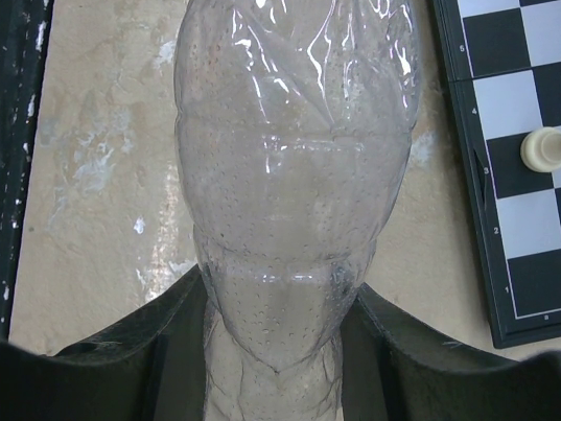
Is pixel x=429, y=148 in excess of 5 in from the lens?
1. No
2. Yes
2.
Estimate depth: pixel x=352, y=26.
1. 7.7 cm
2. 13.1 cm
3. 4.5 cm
1.
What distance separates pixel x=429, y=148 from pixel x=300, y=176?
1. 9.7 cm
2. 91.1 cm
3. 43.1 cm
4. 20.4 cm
4.
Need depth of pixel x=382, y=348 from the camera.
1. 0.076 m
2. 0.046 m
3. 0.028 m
1.
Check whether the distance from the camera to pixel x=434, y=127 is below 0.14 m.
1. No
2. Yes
1.
